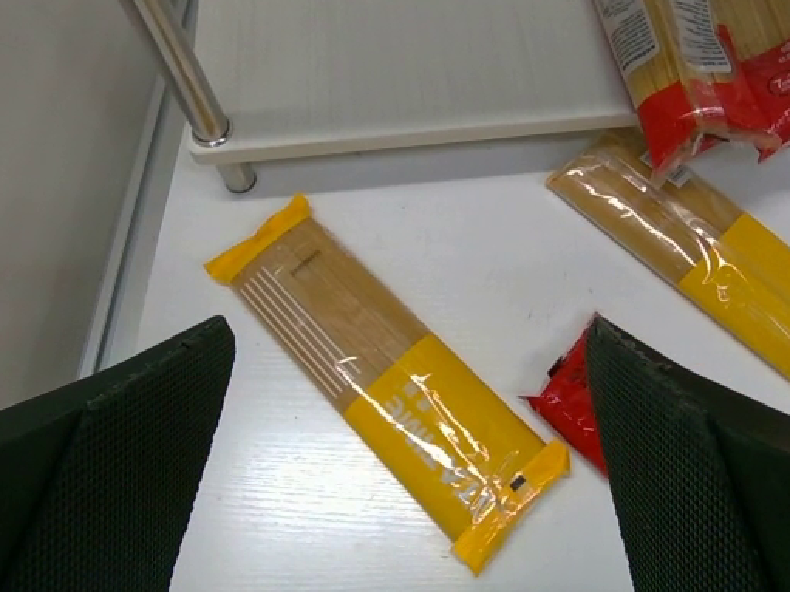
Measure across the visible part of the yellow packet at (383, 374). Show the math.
True size: about 27.1 cm
Opposite edges: (249, 239), (523, 514)
Size in pixels = sqrt((523 - 249)^2 + (514 - 239)^2) = 388 px
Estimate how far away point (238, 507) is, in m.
0.39
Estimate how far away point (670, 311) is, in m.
0.45
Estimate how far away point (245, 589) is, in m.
0.37
